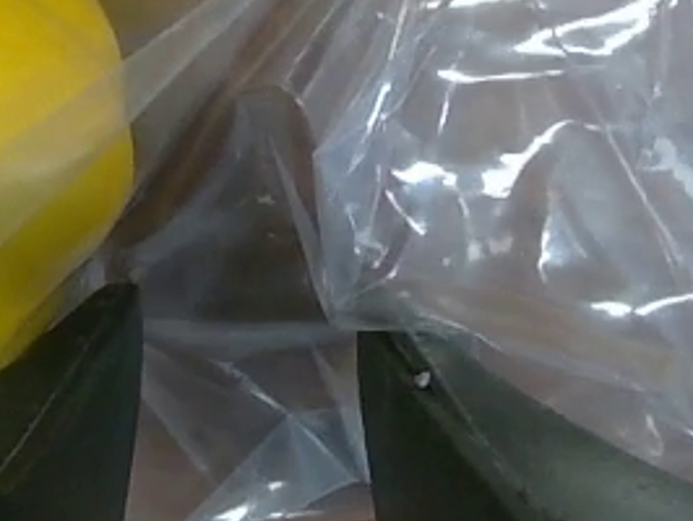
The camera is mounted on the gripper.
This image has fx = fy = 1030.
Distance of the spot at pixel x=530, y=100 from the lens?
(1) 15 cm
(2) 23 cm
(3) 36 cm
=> 1
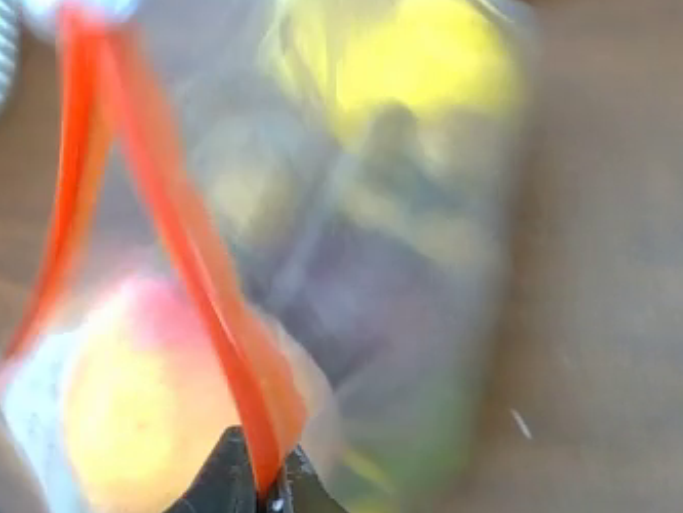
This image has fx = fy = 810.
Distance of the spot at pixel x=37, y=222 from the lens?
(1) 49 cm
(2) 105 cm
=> 1
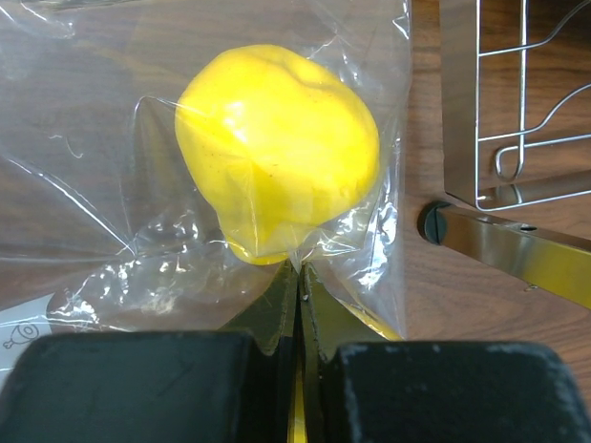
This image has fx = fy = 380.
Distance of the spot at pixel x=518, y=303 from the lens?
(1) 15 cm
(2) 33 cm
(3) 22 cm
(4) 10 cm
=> 3
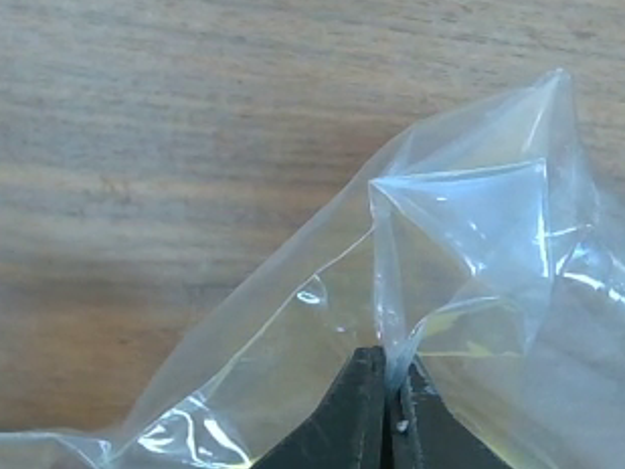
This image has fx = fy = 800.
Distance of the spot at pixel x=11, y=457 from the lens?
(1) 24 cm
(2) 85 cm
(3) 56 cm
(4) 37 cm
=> 1
